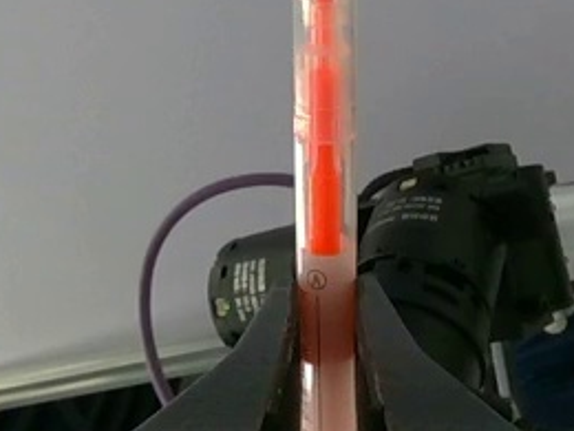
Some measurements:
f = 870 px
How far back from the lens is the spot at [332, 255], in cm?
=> about 13.1 centimeters
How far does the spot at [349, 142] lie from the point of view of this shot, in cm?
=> about 13.1 centimeters
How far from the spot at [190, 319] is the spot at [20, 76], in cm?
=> about 29.8 centimeters
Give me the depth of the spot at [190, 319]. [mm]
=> about 910 millimeters
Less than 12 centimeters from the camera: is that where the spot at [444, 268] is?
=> no
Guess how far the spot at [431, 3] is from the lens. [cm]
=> about 68.6 centimeters
